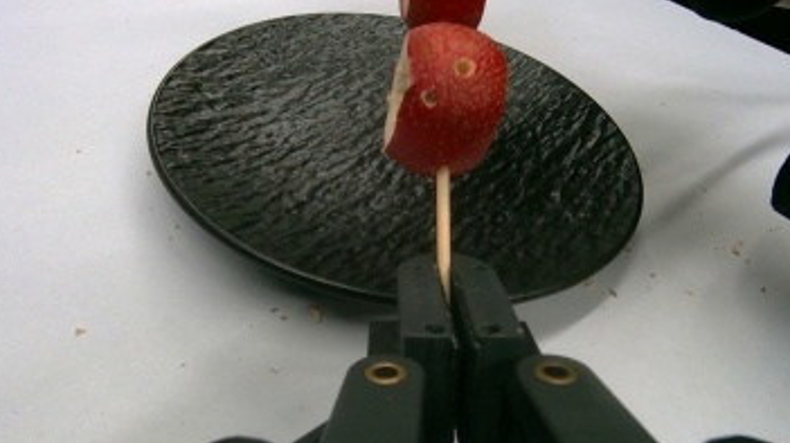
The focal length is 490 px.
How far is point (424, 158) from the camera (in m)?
0.109
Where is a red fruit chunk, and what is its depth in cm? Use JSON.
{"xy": [449, 91], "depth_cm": 9.6}
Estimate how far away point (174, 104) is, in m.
0.195
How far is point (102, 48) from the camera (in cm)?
25.7
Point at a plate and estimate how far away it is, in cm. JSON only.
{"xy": [277, 172], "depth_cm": 19.2}
